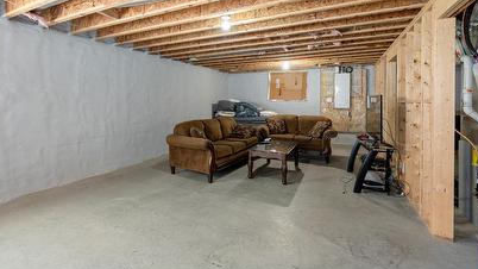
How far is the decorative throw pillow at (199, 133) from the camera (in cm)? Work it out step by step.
Endpoints: (189, 132), (205, 135)
Physical size: about 28.7 cm
Apparent size = sqrt((205 - 189)^2 + (135 - 132)^2) = 16 px
Focal length: about 250 px
Depth = focal length * physical size / apparent size = 250 * 28.7 / 16 = 448.4 cm
